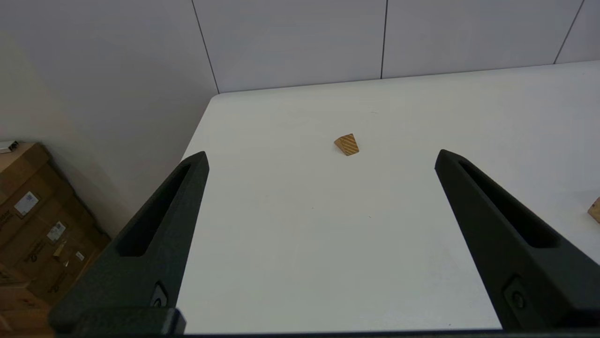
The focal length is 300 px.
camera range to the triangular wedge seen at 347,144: 52.2 centimetres
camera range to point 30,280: 90.7 centimetres
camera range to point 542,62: 70.1 centimetres
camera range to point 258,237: 39.8 centimetres
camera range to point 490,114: 57.1 centimetres
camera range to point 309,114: 62.6 centimetres
